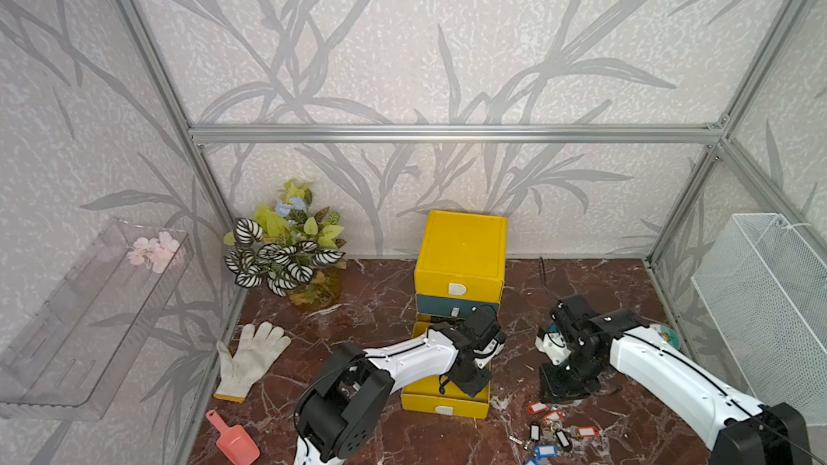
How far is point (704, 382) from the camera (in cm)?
50.4
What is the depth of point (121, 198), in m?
0.79
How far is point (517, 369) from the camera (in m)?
1.00
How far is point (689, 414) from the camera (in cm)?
50.4
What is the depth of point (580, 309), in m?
0.71
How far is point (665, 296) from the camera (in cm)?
119.5
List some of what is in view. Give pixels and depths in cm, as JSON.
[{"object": "pink artificial flower", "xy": [158, 252], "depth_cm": 78.3}, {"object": "red plastic scoop", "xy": [234, 441], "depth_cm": 88.9}, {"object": "artificial potted plant", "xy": [292, 247], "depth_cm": 88.0}, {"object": "white work glove", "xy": [259, 347], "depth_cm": 103.8}]
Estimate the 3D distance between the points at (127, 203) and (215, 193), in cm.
26.0
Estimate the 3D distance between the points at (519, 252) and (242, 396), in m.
0.83
